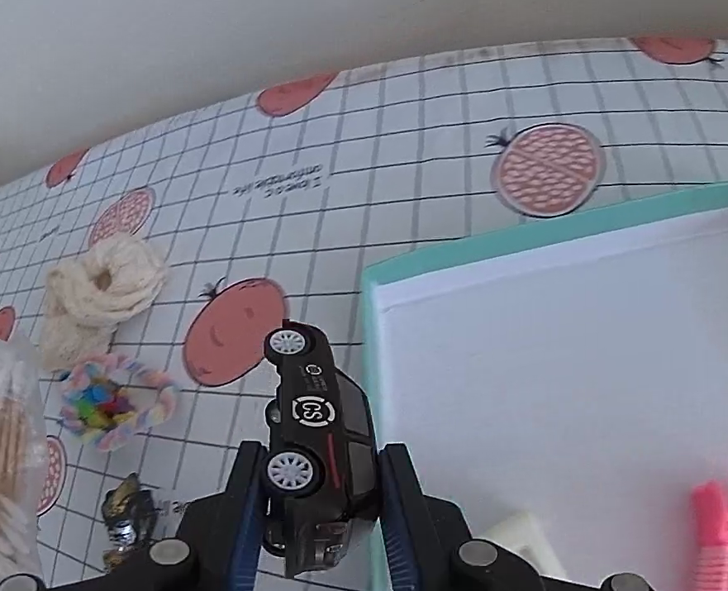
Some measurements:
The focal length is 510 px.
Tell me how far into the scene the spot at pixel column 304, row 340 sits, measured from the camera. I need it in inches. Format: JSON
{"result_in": 5.2}
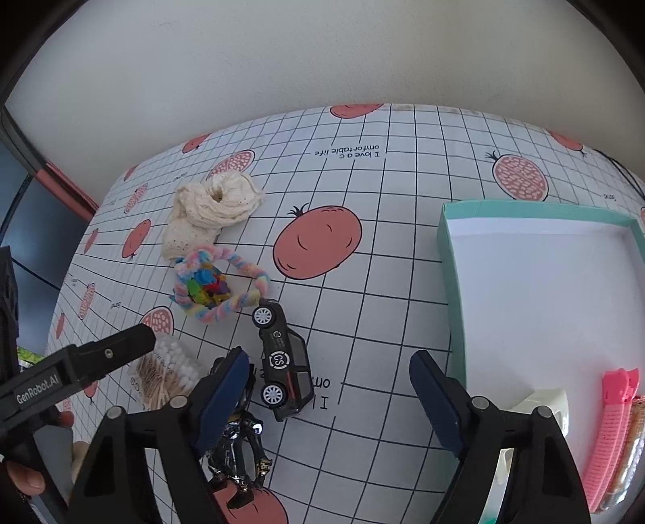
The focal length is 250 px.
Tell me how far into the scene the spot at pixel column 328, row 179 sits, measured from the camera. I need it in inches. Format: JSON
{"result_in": 8.2}
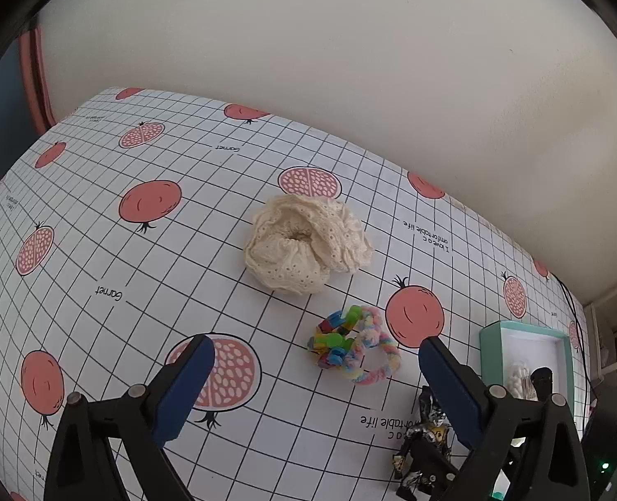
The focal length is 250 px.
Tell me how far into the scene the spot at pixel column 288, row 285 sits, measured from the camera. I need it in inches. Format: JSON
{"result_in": 6.9}
